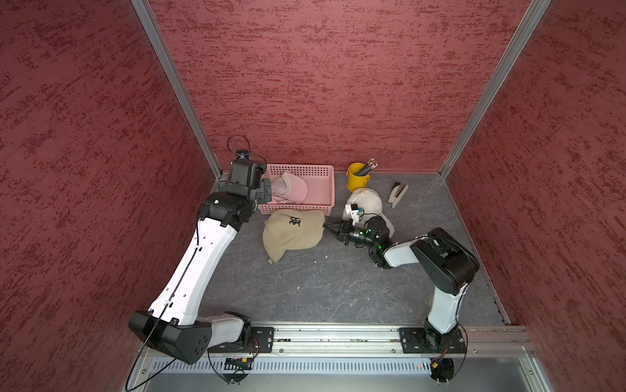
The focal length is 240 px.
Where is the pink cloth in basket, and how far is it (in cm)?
(288, 188), 113.5 cm
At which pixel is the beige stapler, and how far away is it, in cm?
(397, 191), 112.7 cm
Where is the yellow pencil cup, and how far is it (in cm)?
(355, 182), 110.1 cm
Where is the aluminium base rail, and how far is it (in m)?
(290, 340), 0.769 m
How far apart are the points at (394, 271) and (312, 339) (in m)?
0.383
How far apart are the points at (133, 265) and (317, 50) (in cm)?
90.2
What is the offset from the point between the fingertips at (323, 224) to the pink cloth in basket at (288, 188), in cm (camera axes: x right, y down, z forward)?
-16.7, -13.7, 27.1
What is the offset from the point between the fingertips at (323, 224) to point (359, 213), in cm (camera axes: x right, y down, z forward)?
12.9, -4.0, 0.4
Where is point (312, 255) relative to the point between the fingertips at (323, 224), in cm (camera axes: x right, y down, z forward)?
-4.3, 13.2, 7.7
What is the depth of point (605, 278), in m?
0.561
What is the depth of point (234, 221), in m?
0.471
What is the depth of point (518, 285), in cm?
80.3
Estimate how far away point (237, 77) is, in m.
0.891
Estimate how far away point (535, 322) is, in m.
0.738
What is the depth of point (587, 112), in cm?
60.0
